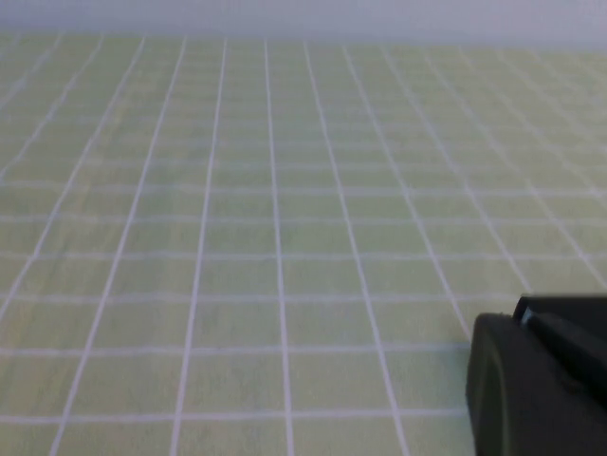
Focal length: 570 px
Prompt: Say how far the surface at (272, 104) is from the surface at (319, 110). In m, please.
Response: Approx. 0.047 metres.

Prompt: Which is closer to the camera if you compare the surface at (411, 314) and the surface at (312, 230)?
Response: The surface at (411, 314).

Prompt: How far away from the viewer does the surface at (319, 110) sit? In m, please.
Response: Approx. 0.554 metres.

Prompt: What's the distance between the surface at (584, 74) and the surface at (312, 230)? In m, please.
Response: Approx. 0.436 metres.

